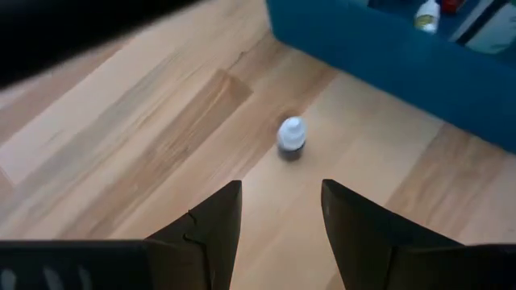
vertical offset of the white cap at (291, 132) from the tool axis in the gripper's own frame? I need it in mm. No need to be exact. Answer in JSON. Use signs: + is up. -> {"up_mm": 9}
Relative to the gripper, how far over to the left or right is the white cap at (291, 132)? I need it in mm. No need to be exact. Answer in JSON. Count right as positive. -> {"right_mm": 9}
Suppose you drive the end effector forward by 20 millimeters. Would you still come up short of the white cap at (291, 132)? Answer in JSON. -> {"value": true}
